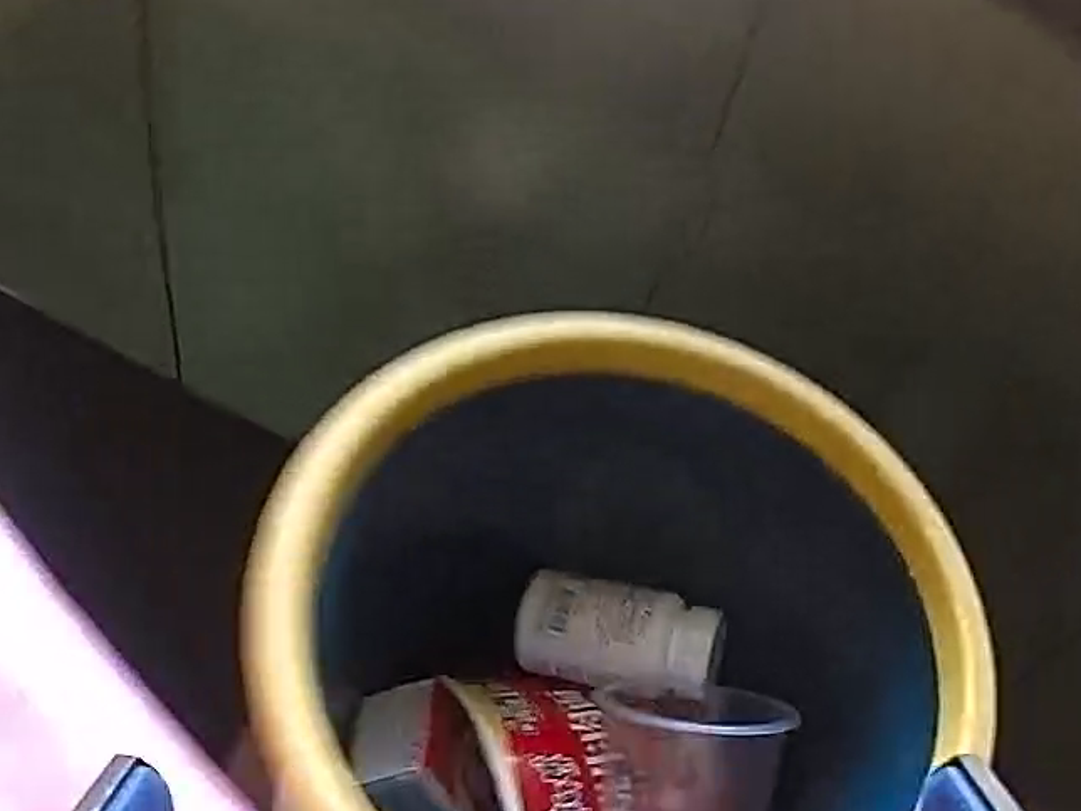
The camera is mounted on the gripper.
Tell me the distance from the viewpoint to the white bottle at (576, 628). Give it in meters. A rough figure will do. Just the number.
0.44
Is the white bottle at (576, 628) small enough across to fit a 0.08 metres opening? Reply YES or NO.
YES
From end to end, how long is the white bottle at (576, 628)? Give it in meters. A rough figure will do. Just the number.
0.09
